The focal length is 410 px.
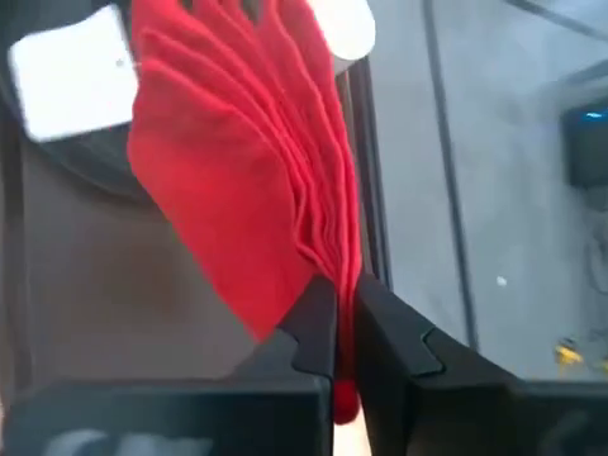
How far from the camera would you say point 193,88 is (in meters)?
0.12

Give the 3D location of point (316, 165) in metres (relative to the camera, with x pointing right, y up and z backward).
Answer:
(0.003, 0.017, -0.111)

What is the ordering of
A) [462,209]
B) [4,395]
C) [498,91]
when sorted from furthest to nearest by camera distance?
1. [498,91]
2. [462,209]
3. [4,395]

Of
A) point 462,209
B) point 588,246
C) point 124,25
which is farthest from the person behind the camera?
point 588,246

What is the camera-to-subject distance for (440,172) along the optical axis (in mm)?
1807

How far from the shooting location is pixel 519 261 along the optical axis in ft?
6.78

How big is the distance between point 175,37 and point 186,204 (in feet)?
0.17

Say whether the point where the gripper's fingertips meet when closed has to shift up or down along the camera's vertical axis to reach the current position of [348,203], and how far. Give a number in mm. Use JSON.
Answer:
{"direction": "up", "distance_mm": 24}

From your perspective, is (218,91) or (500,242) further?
(500,242)

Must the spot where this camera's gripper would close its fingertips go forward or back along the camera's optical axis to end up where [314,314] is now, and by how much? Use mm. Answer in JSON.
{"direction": "back", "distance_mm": 31}

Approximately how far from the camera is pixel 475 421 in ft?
0.13

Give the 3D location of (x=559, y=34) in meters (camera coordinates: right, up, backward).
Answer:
(1.527, 1.157, -2.485)

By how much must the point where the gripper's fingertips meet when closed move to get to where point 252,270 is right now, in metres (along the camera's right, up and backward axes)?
(-0.023, 0.005, -0.017)

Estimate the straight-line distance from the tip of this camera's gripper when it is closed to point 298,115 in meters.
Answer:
0.05

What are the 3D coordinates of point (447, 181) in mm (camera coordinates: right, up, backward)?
(631, 204, -1828)

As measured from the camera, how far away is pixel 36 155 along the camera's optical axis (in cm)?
32.5

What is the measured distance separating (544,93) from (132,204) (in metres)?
2.58

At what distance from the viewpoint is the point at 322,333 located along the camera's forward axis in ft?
0.23

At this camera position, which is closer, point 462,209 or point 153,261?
point 153,261

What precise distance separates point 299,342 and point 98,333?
32.4 cm

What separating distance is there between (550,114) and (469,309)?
1297 millimetres

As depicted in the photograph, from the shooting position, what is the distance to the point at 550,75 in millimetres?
2383

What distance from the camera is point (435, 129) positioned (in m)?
1.81

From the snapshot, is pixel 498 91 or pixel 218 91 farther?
pixel 498 91

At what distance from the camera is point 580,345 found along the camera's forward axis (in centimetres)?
233.1

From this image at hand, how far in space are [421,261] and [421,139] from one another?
51.5cm
